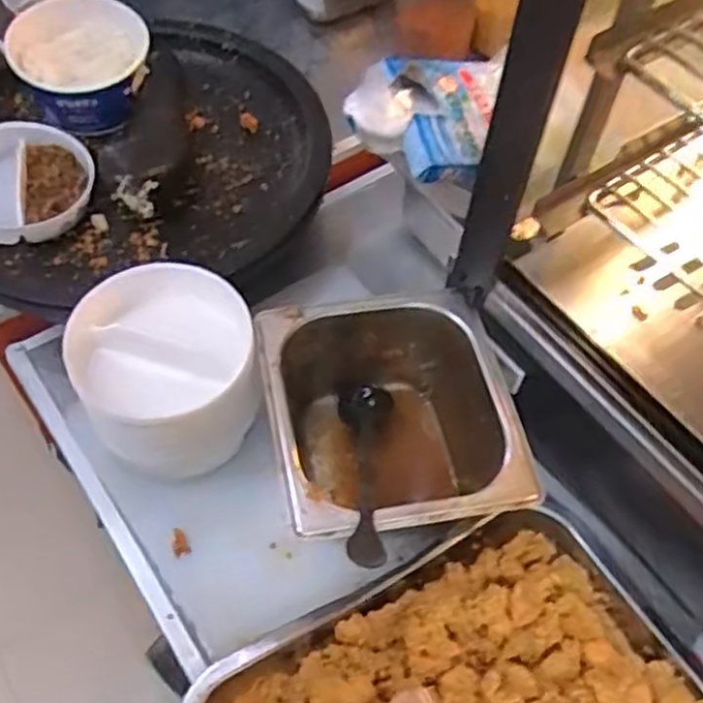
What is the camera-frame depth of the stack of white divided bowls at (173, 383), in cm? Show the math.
Edges: (163, 262), (164, 478)
Actual span across the line of sight ≈ 16.0 cm
Span in the image = √((164 - 163)² + (478 - 262)²) = 216 px
Focal length ≈ 750 px
Distance = focal length × actual span / span in the image = 750 × 16.0 / 216 = 55.6 cm
